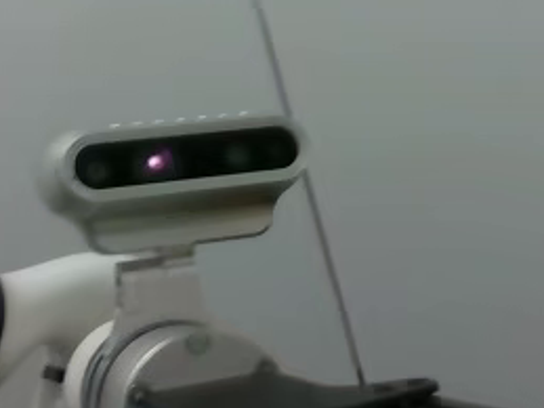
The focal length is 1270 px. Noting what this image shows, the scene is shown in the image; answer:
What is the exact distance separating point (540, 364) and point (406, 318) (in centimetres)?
9.0

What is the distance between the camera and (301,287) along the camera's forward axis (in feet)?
2.606

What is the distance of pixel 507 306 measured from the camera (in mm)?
803

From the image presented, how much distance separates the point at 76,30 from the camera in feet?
2.566

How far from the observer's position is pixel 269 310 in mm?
792

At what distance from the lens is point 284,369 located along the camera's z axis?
2.600 ft

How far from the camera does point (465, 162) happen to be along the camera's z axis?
0.804 metres

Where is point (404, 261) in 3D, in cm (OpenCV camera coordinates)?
(8.3, 3.6, 80.0)

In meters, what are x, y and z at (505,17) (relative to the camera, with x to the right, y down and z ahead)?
(0.150, -0.120, 0.808)

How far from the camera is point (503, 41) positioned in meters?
0.807

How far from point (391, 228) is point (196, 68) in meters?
0.158

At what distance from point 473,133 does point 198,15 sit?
190mm

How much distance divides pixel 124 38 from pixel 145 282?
1.125ft

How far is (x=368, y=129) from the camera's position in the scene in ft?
2.622

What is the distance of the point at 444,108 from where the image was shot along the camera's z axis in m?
0.804

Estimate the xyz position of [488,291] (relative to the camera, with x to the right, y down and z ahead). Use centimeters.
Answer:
(13.7, 5.5, 80.3)
